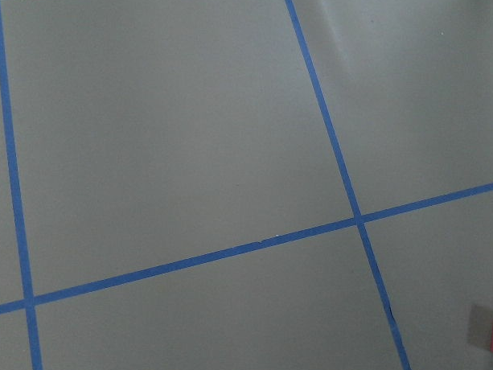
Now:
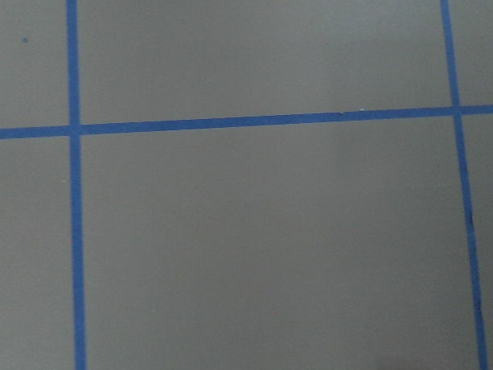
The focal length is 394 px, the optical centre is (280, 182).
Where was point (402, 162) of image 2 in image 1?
[320, 273]
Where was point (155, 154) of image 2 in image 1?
[102, 309]
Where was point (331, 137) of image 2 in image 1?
[255, 264]
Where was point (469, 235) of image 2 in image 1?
[390, 327]
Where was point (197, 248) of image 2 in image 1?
out of view
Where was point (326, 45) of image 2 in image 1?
[239, 186]
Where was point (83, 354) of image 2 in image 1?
out of view
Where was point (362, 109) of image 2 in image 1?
[278, 235]
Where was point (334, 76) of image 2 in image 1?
[250, 210]
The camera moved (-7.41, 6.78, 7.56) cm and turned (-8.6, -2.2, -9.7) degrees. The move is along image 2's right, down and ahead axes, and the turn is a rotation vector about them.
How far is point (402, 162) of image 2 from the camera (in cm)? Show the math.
Match in image 1: (320, 273)
Lens distortion: small
With the camera's turn undone = (320, 273) rotated by (8.6, 2.2, 9.7) degrees = (323, 219)
Parallax in x = 323 - 402 = -79 px
Pixels from centre = 323 - 280 = 43 px
Depth = (focal length * move right - pixels from centre * move ahead) / parallax = (394 * (-7.41) - 43 * 7.56) / (-79) = (-2919.54 - 325.08) / (-79) = -3244.62 / (-79) = 41.1 cm
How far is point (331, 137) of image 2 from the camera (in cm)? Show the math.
Match in image 1: (255, 264)
Lens distortion: small
With the camera's turn undone = (255, 264) rotated by (8.6, 2.2, 9.7) degrees = (262, 200)
Parallax in x = 262 - 331 = -69 px
Pixels from centre = 262 - 280 = -18 px
Depth = (focal length * move right - pixels from centre * move ahead) / parallax = (394 * (-7.41) - (-18) * 7.56) / (-69) = (-2919.54 - (-136.08)) / (-69) = -2783.46 / (-69) = 40.3 cm
